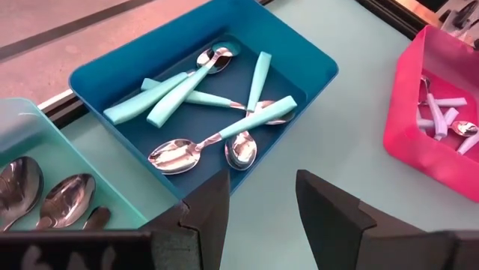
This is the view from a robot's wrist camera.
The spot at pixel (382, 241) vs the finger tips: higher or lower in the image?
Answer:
lower
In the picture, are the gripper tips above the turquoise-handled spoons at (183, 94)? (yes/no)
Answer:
no
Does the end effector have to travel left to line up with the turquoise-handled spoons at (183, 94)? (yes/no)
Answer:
yes
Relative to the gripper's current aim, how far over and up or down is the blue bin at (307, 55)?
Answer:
right by 3.1 inches, up by 1.8 inches
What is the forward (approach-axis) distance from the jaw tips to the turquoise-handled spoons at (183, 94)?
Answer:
approx. 7.7 inches
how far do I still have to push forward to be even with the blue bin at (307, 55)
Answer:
approx. 10.0 inches
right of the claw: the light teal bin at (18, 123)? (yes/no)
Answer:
no
